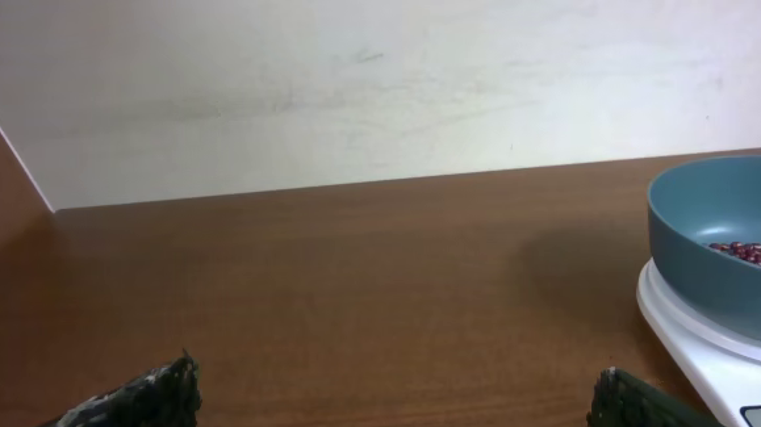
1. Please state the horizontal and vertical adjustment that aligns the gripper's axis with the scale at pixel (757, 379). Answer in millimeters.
To line the gripper up with the scale at pixel (757, 379) in its own frame, it should move 213 mm to the right and 115 mm down.
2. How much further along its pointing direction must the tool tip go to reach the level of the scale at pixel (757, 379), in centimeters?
Something like 11.9 cm.
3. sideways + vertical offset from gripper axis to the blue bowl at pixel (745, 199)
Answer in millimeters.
It's 273 mm to the right and 49 mm down.
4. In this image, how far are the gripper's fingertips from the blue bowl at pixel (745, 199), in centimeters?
37.1 cm from the fingertips.
